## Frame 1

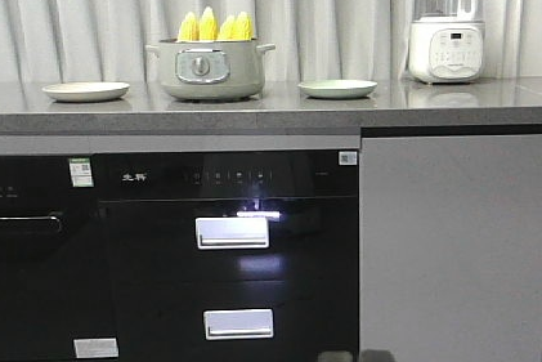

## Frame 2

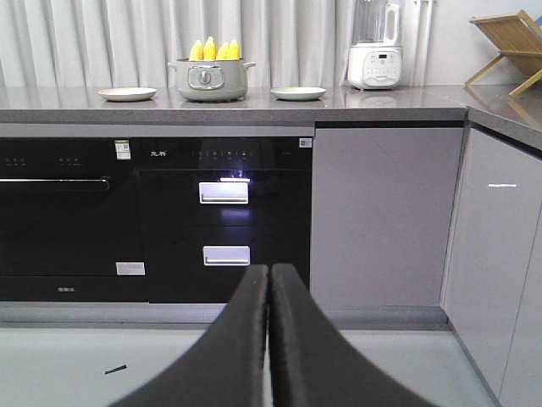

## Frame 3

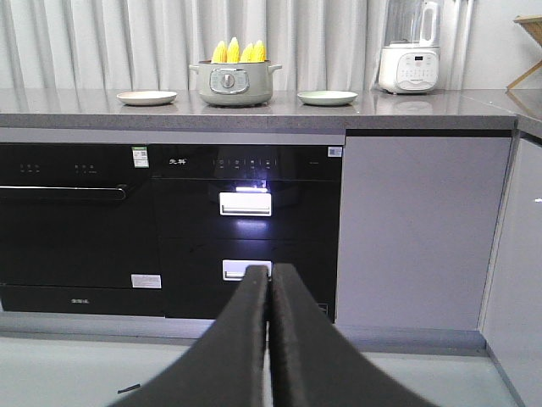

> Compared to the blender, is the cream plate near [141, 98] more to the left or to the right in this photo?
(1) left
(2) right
(1)
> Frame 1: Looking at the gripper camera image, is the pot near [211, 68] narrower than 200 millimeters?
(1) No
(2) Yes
(2)
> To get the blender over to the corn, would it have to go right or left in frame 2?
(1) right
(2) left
(2)
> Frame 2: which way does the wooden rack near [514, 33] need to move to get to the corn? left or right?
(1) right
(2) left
(2)
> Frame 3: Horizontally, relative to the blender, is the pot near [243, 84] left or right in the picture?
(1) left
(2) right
(1)
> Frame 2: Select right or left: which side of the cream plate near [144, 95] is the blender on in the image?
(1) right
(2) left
(1)
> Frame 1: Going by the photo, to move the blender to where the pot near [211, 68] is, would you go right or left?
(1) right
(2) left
(2)
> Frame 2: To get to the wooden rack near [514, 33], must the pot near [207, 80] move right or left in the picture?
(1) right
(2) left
(1)
